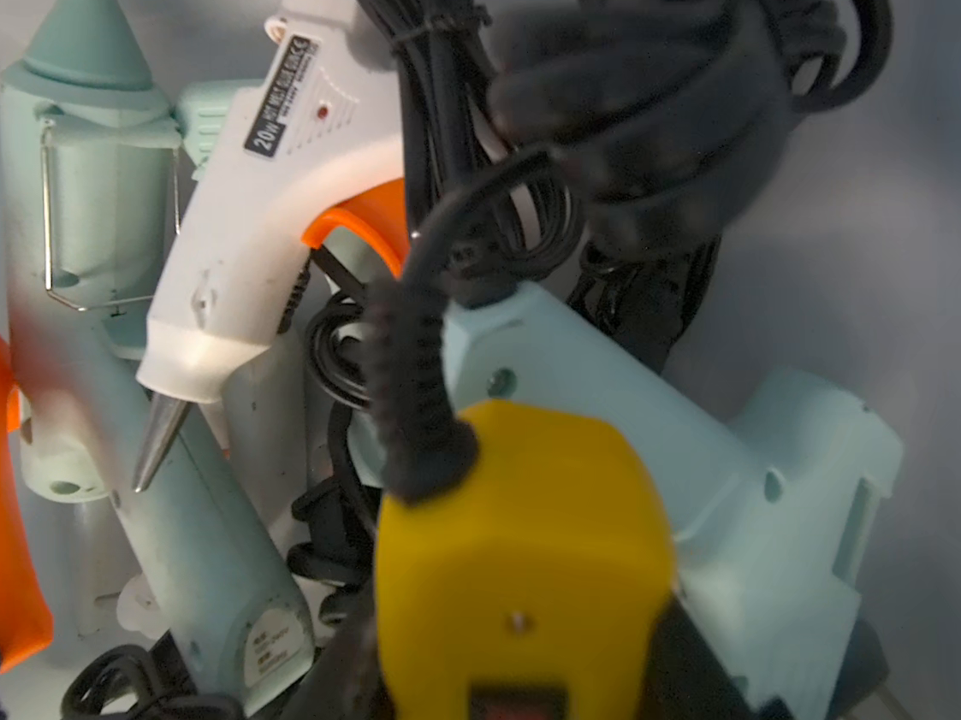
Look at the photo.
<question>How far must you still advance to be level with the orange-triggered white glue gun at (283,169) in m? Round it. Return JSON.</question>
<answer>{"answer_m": 0.06}</answer>
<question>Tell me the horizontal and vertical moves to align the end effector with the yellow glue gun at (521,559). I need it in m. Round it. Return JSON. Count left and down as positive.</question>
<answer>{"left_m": 0.00, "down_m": -0.03}</answer>
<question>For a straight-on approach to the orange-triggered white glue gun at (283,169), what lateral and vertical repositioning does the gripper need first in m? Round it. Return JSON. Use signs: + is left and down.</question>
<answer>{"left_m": 0.05, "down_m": -0.05}</answer>
